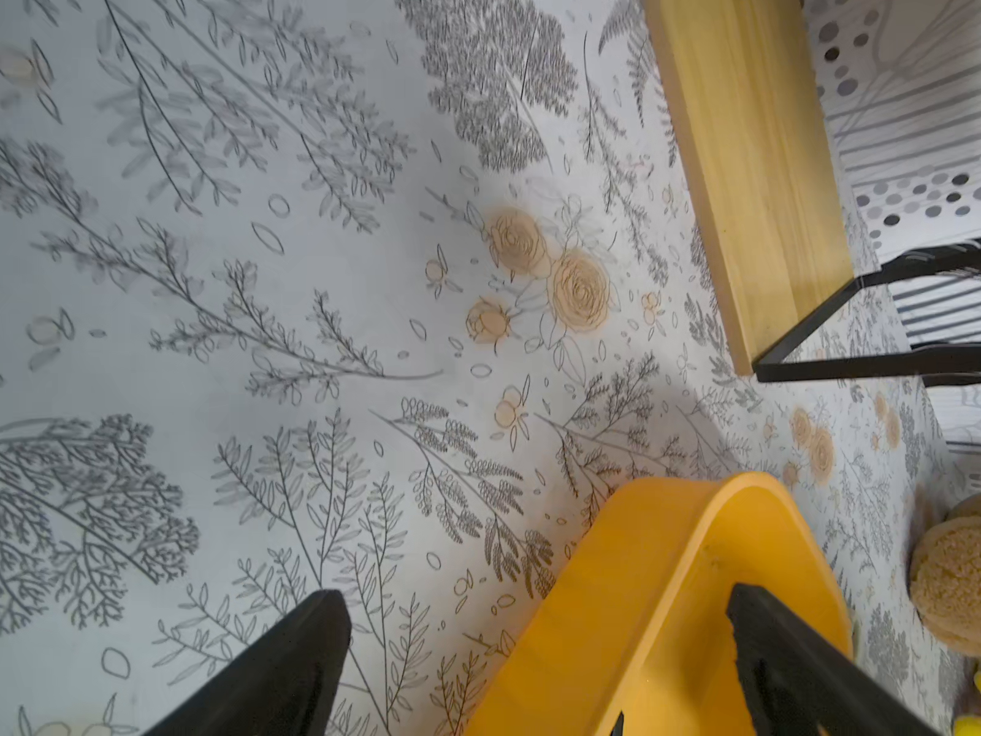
[request] how much to move the arm left or right and up or down so it lines up with the orange storage box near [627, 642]
Measure in centimetres.
[reply] right 3.1 and down 4.3
[request] How far forward until the jaws are level with the orange storage box? Measure in centimetres. Number only.
[reply] 1.9
